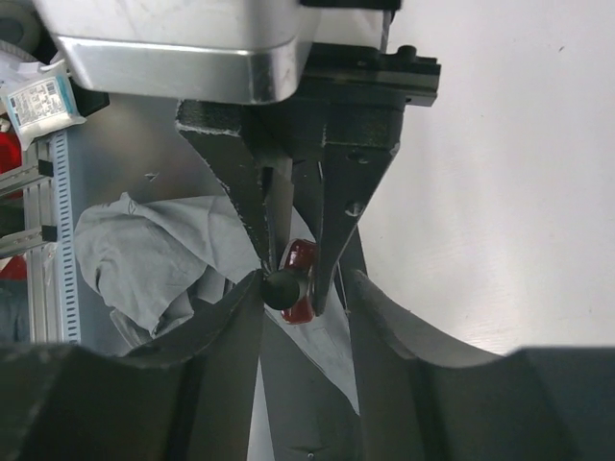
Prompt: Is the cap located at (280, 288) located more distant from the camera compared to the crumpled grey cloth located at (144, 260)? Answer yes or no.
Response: No

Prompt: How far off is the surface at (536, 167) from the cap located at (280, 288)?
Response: About 15.7 inches

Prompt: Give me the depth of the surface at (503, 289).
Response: About 16.5 inches

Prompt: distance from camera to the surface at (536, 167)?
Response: About 16.5 inches

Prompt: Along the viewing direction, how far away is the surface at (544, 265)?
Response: About 16.0 inches

